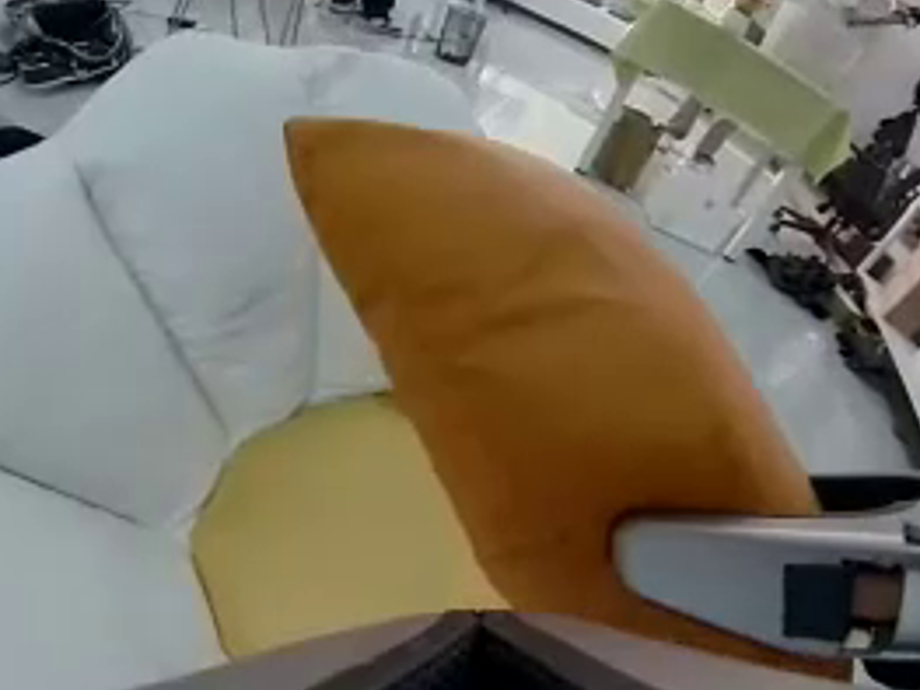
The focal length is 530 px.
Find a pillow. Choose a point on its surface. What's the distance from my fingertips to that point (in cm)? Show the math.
Where the fingertips would meet: pixel (510, 600), depth ≈ 11.0 cm
Pillow: pixel (568, 390), depth ≈ 17.5 cm
Ahead = object depth - fingertip depth = 17.5 - 11.0 = 6.5 cm
Right of the fingertips ≈ 2.4 cm
Down from the fingertips ≈ -4.2 cm
Distance = sqrt(ahead^2 + right^2 + down^2) = sqrt(6.5^2 + 2.4^2 + (-4.2)^2) = 8.1 cm
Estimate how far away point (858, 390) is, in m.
1.787
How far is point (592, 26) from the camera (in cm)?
485.4
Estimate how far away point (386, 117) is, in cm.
51.9
